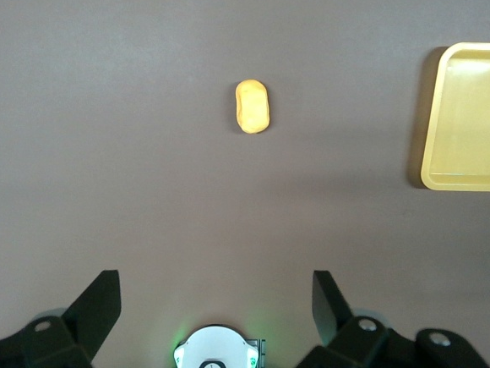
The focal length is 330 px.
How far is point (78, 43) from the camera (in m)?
0.58
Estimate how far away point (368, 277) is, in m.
0.68
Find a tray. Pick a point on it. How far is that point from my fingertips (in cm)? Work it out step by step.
Where the fingertips would meet: at (216, 292), depth ≈ 16.4 cm
Tray: at (465, 148), depth ≈ 61.6 cm
Ahead = object depth − fingertip depth = 61.6 − 16.4 = 45.2 cm
Right of the fingertips ≈ 44.3 cm
Down from the fingertips ≈ -10.0 cm
Total distance = √(ahead² + right² + down²) = √(45.2² + 44.3² + (-10.0)²) = 64.1 cm
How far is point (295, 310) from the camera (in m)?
0.70
